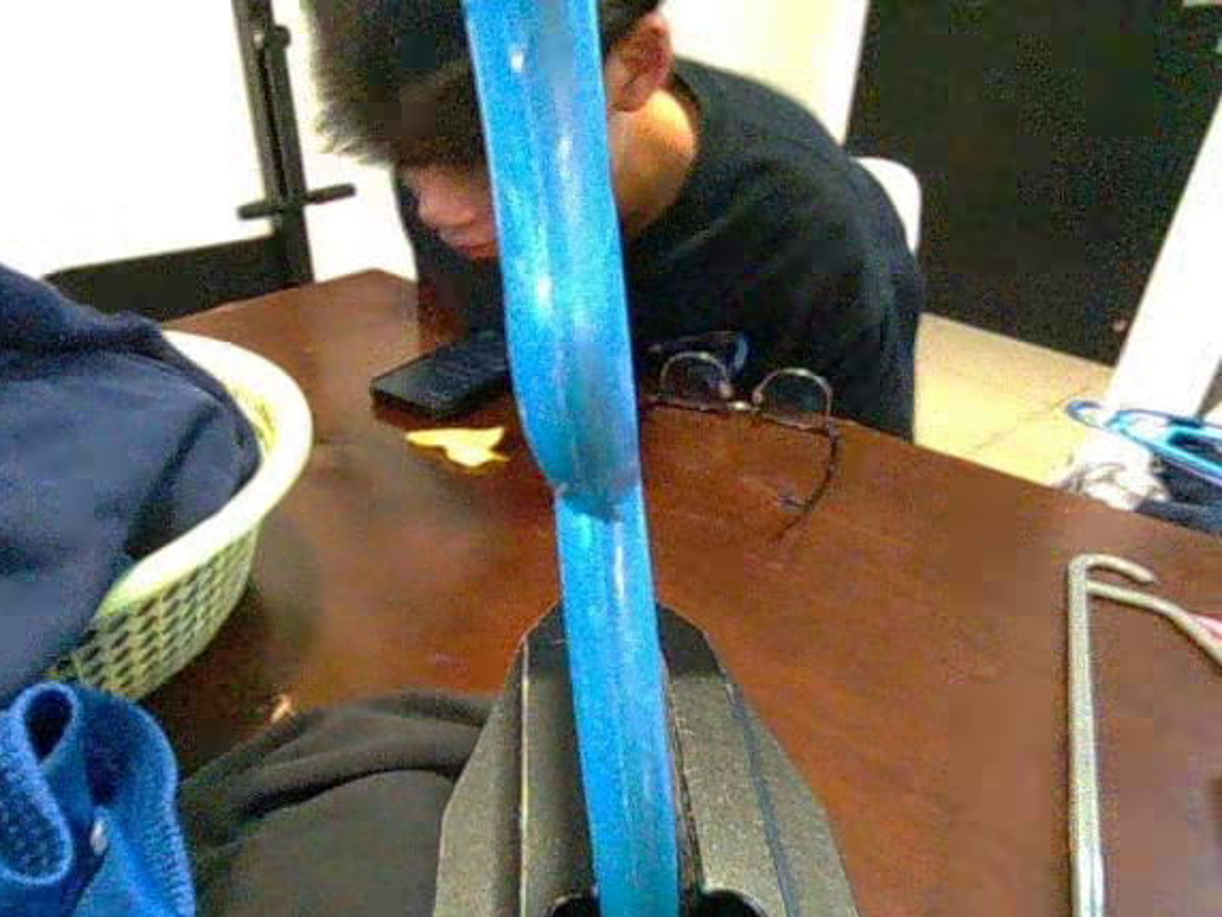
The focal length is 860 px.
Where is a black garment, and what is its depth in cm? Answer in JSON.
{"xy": [778, 246], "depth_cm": 58.2}
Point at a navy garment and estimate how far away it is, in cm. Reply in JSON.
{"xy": [37, 439], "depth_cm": 29.9}
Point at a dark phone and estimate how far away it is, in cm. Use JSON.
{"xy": [445, 383], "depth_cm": 62.0}
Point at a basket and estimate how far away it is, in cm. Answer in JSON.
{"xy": [161, 614], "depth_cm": 32.8}
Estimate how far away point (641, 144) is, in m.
0.55
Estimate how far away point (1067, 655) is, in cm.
38.8
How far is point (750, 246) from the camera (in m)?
0.58
